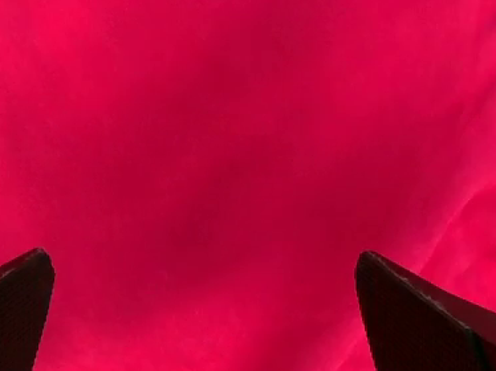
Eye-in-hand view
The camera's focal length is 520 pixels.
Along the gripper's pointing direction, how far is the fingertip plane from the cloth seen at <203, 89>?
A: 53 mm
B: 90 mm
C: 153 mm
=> A
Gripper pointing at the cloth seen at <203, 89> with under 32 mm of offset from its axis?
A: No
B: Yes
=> B
